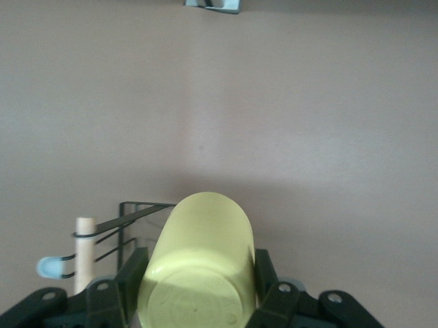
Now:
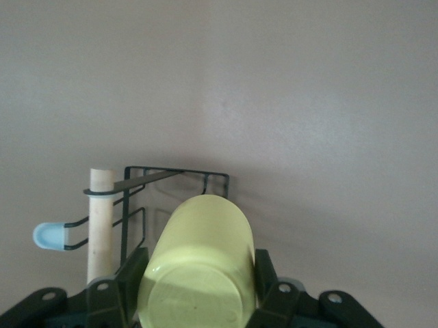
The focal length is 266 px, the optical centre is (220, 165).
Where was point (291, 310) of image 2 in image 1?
on the gripper
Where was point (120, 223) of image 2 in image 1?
[116, 251]
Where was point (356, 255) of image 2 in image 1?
[322, 279]
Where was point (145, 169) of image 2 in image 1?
[136, 205]
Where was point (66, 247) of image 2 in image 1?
[63, 276]
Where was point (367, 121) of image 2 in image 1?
[325, 160]
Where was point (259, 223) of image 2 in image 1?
hidden
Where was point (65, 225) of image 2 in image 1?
[62, 259]
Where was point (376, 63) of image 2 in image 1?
[330, 110]
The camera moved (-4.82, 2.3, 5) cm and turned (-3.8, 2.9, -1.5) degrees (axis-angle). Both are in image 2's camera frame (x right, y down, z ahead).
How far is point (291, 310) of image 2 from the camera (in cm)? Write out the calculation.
Match in image 1: it moves with the camera, so can't triangulate
Depth by eye ≈ 9.9 cm
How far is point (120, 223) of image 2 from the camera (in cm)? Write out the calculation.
Match in image 1: (116, 251)
Lens distortion: small
With the camera's turn undone = (116, 251) rotated by (3.8, -2.9, 1.5) degrees = (100, 231)
Shift in x = 100 − 120 = -20 px
Pixels from centre = 100 − 220 = -120 px
Depth = (focal length × move right − pixels from centre × move ahead) / shift = (266 × (-4.82) − (-120) × 5) / (-20) = (-1282.12 − (-600)) / (-20) = -682.12 / (-20) = 34.1 cm
